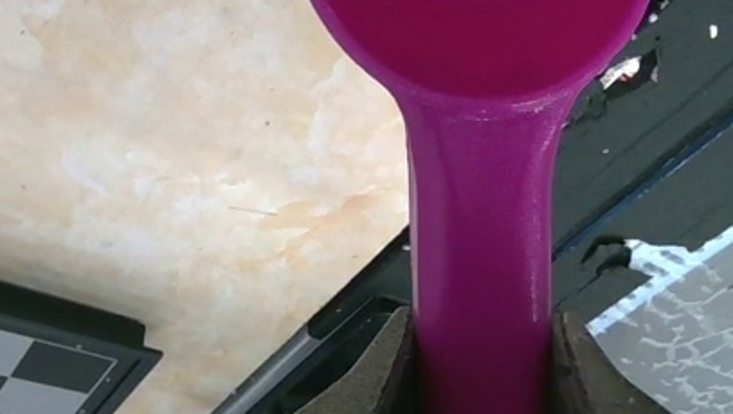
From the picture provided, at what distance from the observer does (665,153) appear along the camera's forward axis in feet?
1.01

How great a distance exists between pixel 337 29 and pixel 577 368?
0.06 m

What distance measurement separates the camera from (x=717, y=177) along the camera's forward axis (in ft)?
1.03

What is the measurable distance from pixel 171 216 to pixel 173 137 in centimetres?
4.4

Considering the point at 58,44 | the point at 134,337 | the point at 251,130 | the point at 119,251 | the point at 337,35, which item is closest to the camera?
the point at 337,35

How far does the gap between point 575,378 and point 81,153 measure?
0.25 metres

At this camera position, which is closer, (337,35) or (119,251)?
(337,35)

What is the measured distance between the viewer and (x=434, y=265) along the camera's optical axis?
0.404 feet

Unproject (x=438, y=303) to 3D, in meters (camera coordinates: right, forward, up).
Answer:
(0.012, 0.123, -0.015)

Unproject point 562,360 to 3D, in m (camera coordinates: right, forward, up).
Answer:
(0.030, 0.115, -0.023)

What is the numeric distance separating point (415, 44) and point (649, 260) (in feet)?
0.90

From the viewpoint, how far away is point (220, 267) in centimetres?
36.0

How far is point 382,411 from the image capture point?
9.6 cm

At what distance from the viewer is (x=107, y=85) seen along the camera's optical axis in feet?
0.94

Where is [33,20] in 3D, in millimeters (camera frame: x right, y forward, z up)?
(-104, 268, 59)

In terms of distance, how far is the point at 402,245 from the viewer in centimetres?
35.3

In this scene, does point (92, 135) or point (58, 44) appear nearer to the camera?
point (58, 44)

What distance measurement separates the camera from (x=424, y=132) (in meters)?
0.12

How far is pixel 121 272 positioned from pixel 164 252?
0.02m

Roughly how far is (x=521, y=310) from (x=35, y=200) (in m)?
0.26

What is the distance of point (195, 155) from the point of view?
12.23 inches

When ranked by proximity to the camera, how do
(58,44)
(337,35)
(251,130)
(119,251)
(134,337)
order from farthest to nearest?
(134,337), (119,251), (251,130), (58,44), (337,35)

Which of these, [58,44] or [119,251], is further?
[119,251]
